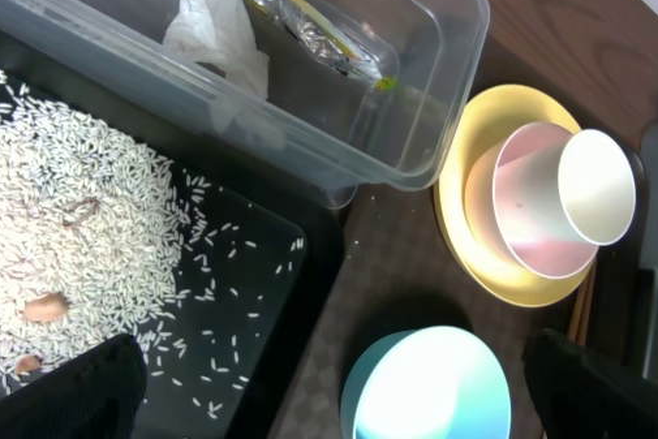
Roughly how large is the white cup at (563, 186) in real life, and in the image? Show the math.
Real size ≈ 9.5 cm
Edges: (495, 186), (635, 186)
Size in the image = 635 - 495 = 140 px
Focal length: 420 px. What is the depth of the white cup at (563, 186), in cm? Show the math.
Distance = focal length · real size / size in the image = 420 · 9.5 / 140 = 28.5 cm
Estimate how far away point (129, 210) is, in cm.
24.9
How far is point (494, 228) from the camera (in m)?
0.301
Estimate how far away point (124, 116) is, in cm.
25.0
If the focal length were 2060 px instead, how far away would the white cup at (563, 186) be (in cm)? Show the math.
Distance = focal length · real size / size in the image = 2060 · 9.5 / 140 = 139.8 cm
